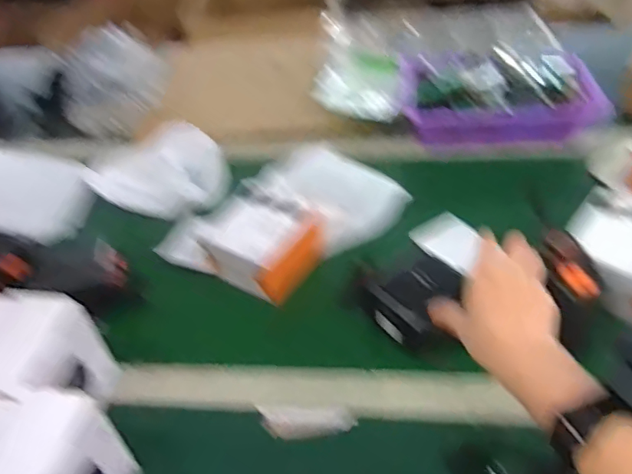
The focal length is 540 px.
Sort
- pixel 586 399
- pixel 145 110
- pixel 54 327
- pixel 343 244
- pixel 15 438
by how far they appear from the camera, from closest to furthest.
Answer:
pixel 586 399, pixel 15 438, pixel 54 327, pixel 343 244, pixel 145 110

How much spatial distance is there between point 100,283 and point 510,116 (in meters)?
0.586

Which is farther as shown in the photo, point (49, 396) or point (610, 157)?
point (610, 157)

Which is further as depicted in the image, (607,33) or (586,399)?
(607,33)

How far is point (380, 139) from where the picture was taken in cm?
82.5

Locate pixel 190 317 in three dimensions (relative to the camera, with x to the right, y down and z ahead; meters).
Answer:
(-0.168, 0.109, 0.719)

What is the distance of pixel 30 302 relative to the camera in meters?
0.483

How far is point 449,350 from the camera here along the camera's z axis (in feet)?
1.750

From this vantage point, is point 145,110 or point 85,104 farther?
point 85,104

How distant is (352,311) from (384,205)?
15.6cm

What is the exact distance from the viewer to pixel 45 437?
14.87 inches

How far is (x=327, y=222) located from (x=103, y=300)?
29.1cm

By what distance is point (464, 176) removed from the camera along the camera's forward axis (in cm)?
79.2

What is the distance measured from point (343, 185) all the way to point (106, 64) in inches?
22.97

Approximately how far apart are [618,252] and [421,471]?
302mm

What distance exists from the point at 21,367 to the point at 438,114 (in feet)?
1.974

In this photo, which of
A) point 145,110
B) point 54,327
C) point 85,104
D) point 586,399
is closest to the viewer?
point 586,399

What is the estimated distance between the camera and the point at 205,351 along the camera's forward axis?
74.1 centimetres

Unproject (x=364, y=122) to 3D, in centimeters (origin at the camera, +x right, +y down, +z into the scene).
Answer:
(7.8, -18.5, 86.2)

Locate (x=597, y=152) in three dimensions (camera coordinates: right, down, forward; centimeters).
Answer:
(39.2, -11.8, 74.8)

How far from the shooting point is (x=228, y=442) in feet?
1.596

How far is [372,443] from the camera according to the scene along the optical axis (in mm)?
481

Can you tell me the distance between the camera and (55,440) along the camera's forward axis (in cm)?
37.8
